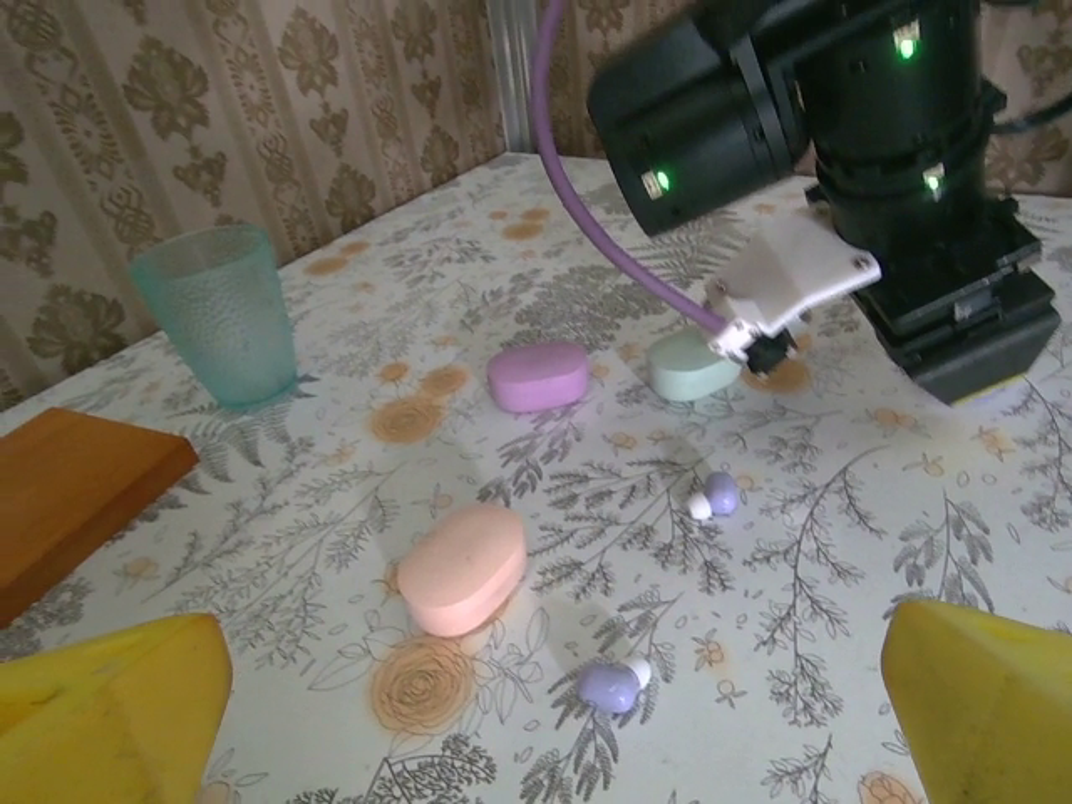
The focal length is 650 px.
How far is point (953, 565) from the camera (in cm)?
26.6
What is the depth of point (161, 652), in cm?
7.8
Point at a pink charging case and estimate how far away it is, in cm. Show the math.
Pixel: (463, 570)
Edges: (416, 619), (519, 516)
Span in the image = sqrt((519 - 416)^2 + (619 - 516)^2) = 146 px
Real span: about 5.9 cm
Depth = focal length * real span / span in the image = 650 * 5.9 / 146 = 26.3 cm
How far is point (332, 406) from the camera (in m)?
0.41
